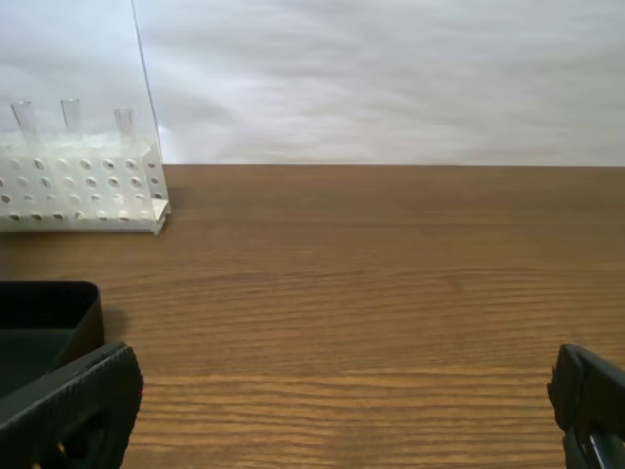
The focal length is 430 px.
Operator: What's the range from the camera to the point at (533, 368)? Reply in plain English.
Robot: 0.306 m or so.
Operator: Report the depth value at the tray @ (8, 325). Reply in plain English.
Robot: 0.346 m or so.
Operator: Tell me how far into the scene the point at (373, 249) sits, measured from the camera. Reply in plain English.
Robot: Looks like 0.444 m.
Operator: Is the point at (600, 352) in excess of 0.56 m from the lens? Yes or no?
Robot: no
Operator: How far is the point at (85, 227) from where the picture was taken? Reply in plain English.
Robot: Close to 0.474 m.
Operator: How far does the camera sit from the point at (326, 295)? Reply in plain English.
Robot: Its depth is about 0.381 m.
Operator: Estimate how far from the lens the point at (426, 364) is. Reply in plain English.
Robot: 0.312 m.
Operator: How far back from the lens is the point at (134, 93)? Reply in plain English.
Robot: About 0.581 m from the camera.
